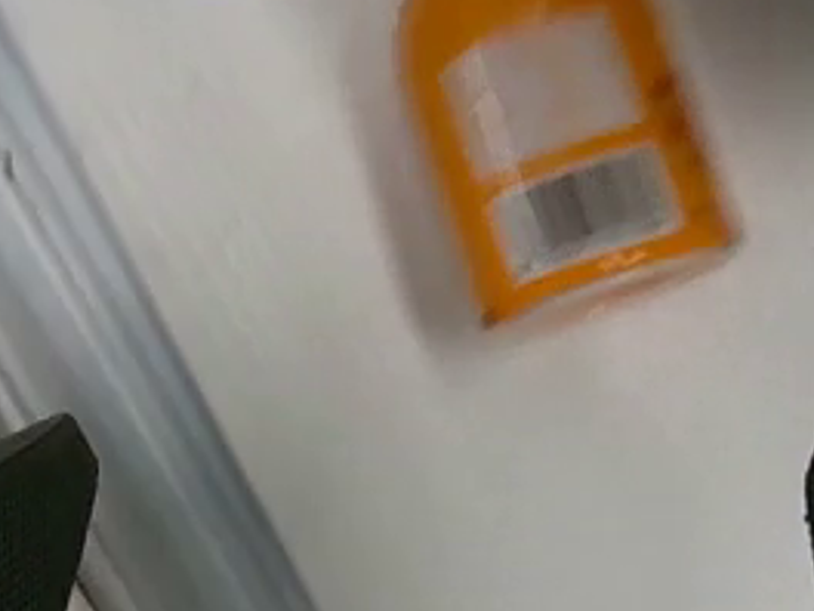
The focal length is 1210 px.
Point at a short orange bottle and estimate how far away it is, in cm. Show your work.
Pixel: (571, 171)
Edge pixels: (408, 97), (653, 14)
Size in the image = √((653 - 408)² + (97 - 14)²) = 259 px
Real size ≈ 5.8 cm
Distance = focal length · real size / size in the image = 1210 · 5.8 / 259 = 27.1 cm
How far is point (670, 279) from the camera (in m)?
0.306
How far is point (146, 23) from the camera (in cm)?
31.8
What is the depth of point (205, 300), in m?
0.326
